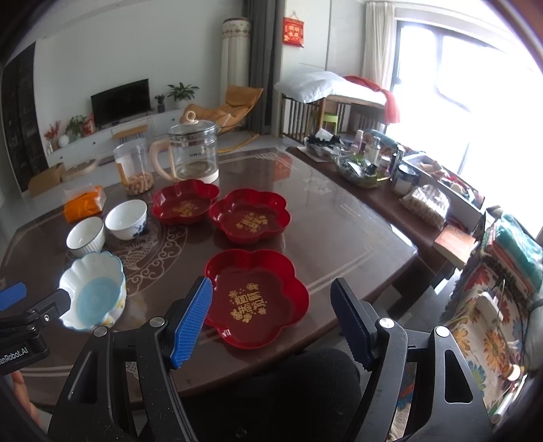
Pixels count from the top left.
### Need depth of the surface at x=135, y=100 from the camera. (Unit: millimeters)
2008 millimeters

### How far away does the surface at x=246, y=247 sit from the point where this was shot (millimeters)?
426 millimeters

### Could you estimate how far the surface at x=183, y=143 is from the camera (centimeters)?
51.3 centimeters

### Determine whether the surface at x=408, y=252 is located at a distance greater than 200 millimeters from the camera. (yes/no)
yes

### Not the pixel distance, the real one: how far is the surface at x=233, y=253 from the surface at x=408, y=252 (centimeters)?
41.1 centimeters

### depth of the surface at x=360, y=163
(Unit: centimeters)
84.6 centimeters

